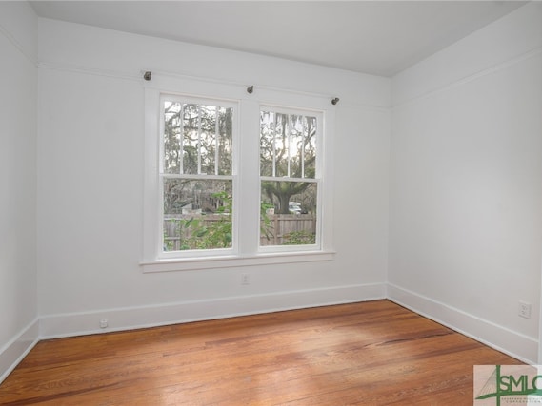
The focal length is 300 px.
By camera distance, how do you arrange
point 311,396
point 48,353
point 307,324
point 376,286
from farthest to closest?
point 376,286
point 307,324
point 48,353
point 311,396

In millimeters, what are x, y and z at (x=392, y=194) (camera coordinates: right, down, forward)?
(1521, -106, 3802)

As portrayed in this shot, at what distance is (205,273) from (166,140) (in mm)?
1404

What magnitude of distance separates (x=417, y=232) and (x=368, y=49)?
6.70 feet

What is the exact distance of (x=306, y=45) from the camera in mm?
3033

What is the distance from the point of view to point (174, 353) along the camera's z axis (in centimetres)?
240

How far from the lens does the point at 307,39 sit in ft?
9.59

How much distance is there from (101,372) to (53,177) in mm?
1653

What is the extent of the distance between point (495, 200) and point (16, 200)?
152 inches

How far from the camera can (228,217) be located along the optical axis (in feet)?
10.7

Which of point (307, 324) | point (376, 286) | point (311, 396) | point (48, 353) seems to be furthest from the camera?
point (376, 286)

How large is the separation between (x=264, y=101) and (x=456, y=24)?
73.2 inches

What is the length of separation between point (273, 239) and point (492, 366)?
217cm

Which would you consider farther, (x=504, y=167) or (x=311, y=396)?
(x=504, y=167)

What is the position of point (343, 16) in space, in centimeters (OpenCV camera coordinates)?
(61, -157, 256)

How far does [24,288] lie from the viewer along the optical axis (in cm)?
236

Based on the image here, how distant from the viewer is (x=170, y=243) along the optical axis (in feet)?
10.0

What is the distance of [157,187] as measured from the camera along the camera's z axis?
9.58 feet

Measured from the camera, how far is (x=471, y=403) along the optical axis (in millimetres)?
1847

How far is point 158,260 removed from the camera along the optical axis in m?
2.94

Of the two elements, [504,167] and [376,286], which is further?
[376,286]

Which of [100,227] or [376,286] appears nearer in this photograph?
[100,227]

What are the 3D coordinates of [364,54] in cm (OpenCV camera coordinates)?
(99, -158, 323)
